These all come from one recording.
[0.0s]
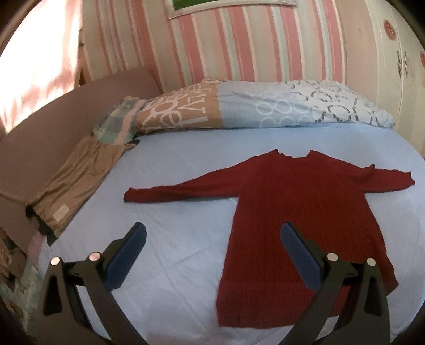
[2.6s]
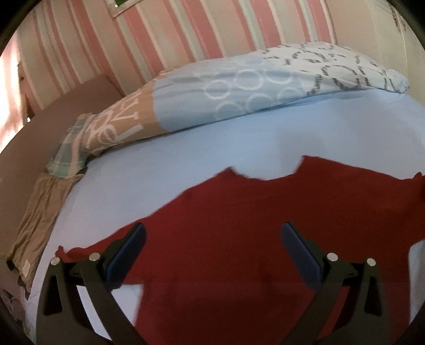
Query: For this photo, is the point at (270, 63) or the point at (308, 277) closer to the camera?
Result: the point at (308, 277)
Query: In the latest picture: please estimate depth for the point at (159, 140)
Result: 56.7 centimetres
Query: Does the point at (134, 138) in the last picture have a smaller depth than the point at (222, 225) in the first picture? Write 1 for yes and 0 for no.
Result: 0
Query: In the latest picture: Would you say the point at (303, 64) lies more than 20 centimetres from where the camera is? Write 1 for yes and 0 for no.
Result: 1
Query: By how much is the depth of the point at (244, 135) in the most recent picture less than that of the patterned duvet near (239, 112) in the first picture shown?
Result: 38.3 centimetres
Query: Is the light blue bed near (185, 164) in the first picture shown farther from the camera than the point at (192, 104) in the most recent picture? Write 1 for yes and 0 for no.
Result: 1
